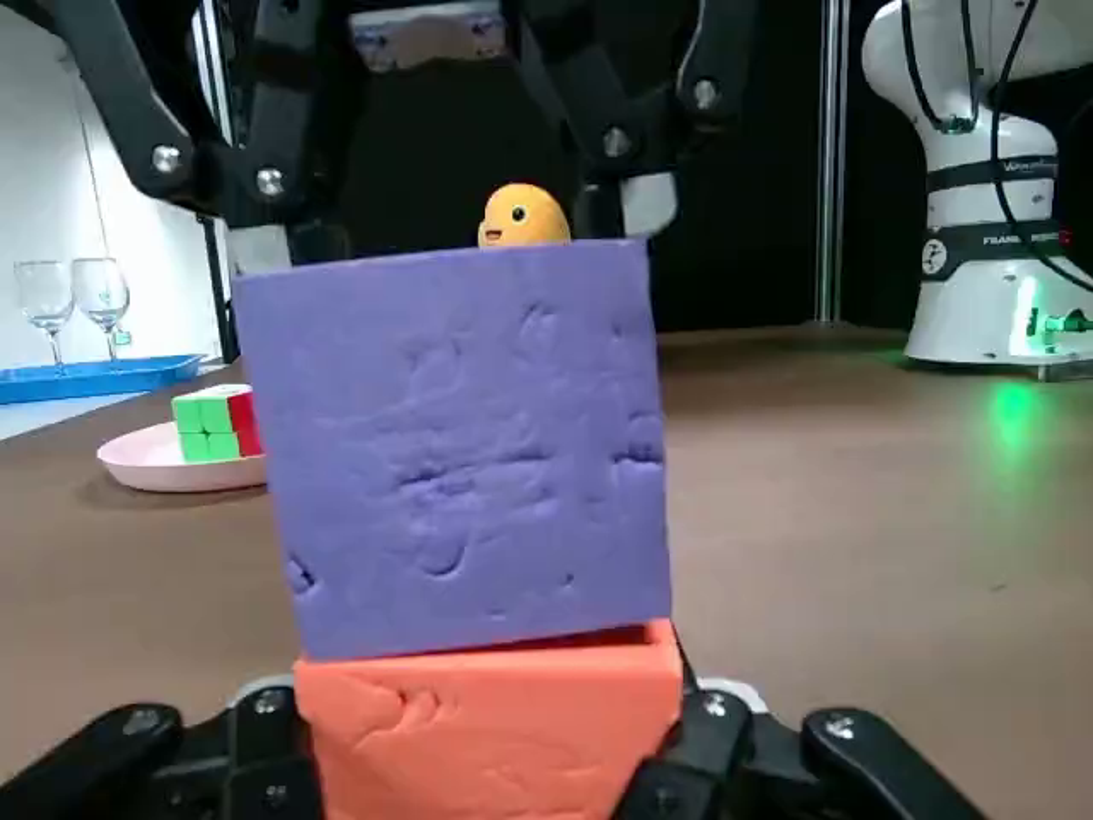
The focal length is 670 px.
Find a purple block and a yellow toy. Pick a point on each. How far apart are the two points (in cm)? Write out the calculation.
Purple block: at (461, 422), depth ≈ 9.7 cm
Yellow toy: at (525, 214), depth ≈ 80.0 cm
Gap across the image ≈ 24.9 cm
Depth gap = 80.0 - 9.7 = 70.3 cm
Total distance = √(gap across the image² + depth gap²) = √(24.9² + 70.3²) = 74.6 cm
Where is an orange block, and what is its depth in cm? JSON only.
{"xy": [537, 730], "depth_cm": 10.2}
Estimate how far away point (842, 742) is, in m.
0.094
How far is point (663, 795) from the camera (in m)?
0.077
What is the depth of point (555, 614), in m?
0.102
